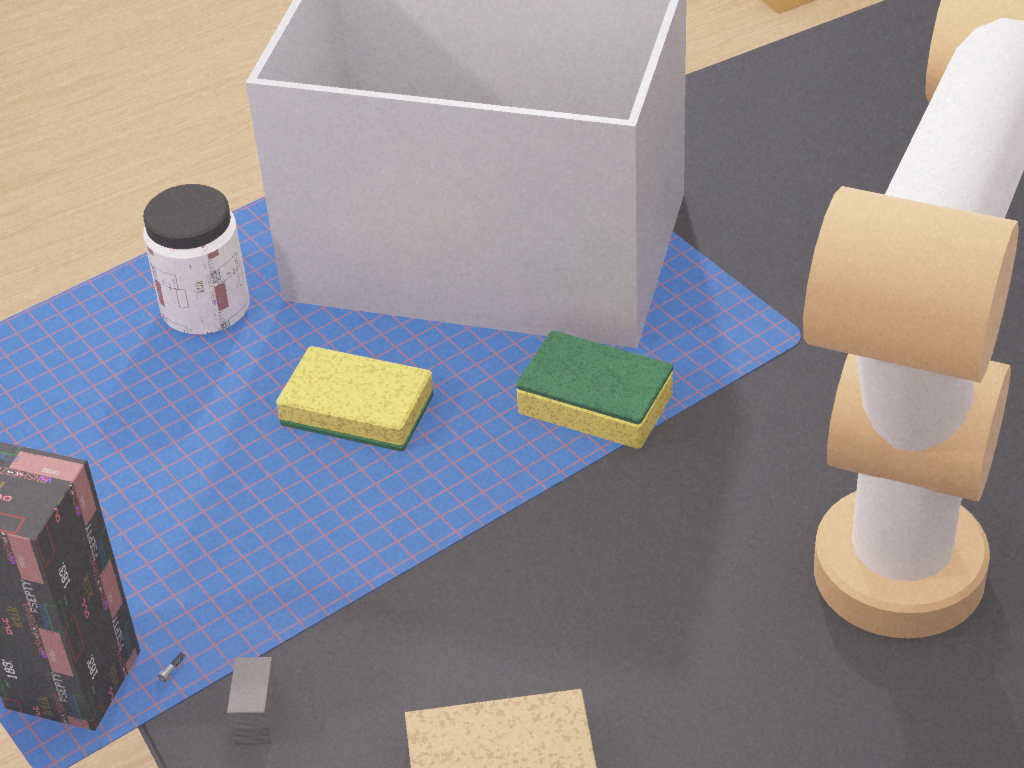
the box located at <58, 592> or the sponge located at <355, 398> farther away: The sponge.
the jar located at <195, 259> depth (from camera): 5.3 ft.
pixel <10, 686> depth: 4.5 ft.
viewer distance to the bolt located at <171, 667>: 4.6 ft.
pixel <572, 355> distance from viewpoint: 5.2 ft.
depth reading for pixel <886, 176>: 5.8 ft.
